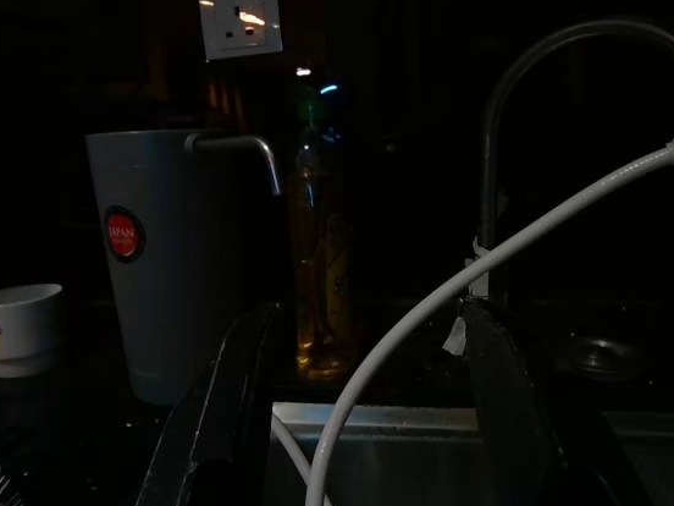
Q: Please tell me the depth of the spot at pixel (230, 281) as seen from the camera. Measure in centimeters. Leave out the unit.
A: 44.6
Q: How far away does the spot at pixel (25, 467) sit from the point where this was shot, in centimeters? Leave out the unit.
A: 37.2
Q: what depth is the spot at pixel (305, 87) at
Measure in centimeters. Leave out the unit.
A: 46.6
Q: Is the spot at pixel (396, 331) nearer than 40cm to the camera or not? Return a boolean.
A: True
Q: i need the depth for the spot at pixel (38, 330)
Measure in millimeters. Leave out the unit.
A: 516
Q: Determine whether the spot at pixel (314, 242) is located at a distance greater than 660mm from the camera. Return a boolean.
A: False
